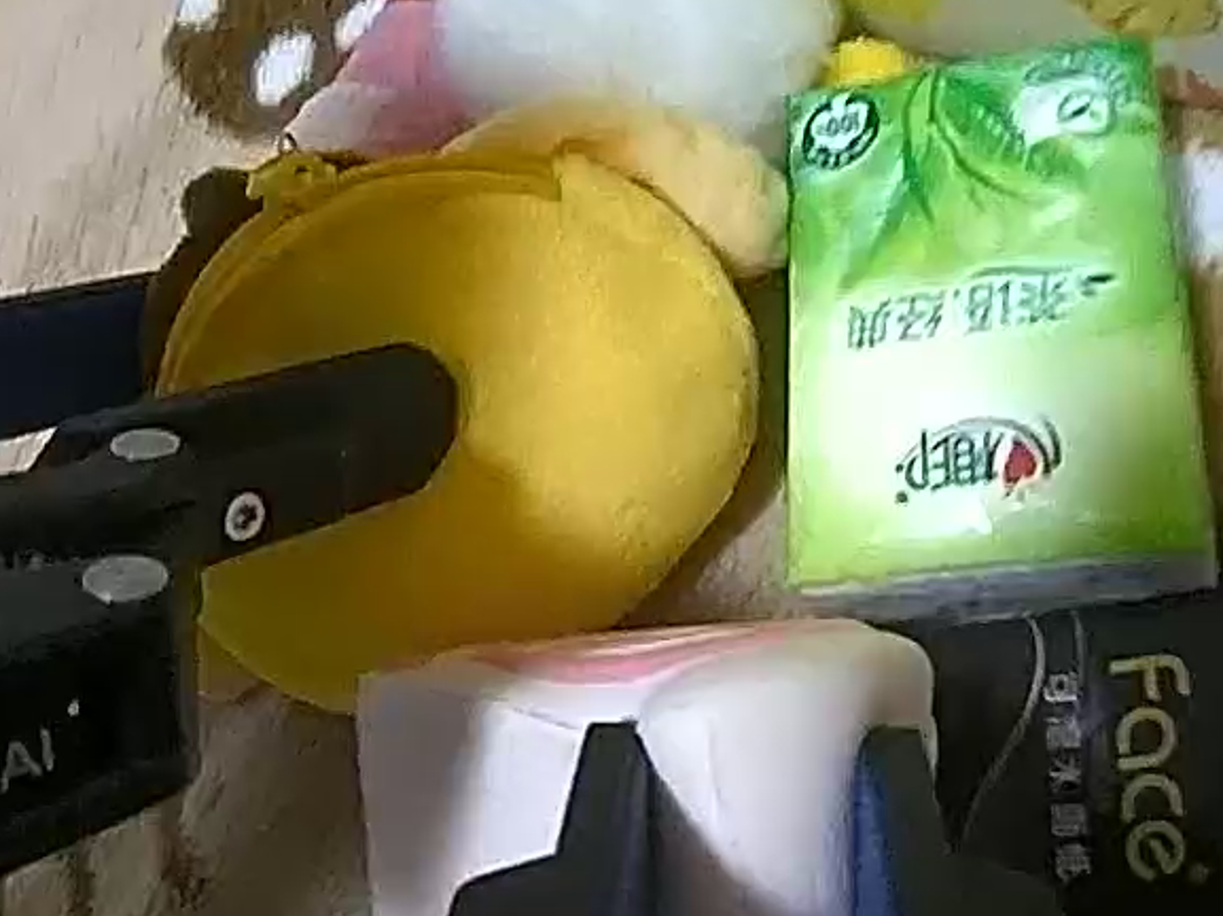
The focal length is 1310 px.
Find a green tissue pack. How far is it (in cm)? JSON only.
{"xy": [995, 408], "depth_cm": 15.6}
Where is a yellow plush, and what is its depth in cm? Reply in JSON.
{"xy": [583, 321], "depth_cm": 16.2}
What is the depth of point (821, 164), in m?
0.18
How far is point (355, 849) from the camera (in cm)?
19.6
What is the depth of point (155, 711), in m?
0.09
